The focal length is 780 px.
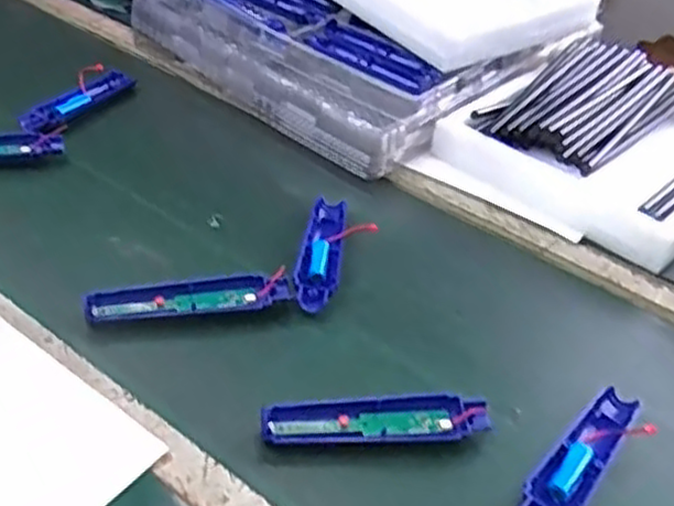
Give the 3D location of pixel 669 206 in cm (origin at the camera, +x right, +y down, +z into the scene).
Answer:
(34.7, -4.9, 83.0)

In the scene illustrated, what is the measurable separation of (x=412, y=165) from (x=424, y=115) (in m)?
0.063

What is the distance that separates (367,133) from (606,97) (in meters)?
0.345

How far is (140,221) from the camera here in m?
0.759

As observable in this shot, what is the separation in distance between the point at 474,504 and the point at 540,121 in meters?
0.503

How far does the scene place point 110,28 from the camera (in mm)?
1103

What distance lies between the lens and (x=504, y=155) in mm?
896

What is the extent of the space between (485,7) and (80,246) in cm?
89.4

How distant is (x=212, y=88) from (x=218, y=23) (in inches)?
3.60

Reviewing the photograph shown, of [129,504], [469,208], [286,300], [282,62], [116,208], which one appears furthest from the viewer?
[282,62]

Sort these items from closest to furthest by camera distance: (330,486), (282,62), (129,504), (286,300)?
(129,504) → (330,486) → (286,300) → (282,62)

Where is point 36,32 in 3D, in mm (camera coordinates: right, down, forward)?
(-427, -313, 1098)

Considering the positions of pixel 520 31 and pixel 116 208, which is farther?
pixel 520 31

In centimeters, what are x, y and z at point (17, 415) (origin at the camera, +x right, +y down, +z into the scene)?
(-22.8, 11.5, 55.4)

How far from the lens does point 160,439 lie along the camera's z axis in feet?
1.837

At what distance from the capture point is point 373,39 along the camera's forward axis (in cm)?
101.6

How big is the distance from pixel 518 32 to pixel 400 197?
28.7 centimetres

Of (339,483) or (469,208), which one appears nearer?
(339,483)

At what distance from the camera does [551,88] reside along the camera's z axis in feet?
3.274

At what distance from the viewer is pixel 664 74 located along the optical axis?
3.515ft

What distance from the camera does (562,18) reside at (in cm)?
102.0

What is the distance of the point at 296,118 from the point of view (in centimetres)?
90.1

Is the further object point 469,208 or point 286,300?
point 469,208
